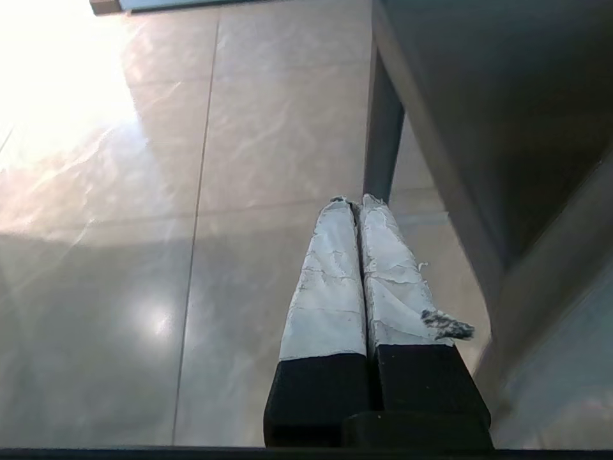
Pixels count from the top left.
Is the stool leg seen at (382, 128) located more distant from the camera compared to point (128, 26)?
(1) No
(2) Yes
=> 1
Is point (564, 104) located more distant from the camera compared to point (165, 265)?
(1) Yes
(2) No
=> 2
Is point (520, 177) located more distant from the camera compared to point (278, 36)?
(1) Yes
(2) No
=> 2
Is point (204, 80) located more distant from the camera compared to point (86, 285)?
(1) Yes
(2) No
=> 1
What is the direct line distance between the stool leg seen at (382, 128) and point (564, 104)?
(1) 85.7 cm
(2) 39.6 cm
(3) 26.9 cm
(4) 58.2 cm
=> 3
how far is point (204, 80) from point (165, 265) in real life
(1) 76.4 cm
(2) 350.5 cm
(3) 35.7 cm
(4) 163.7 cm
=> 1
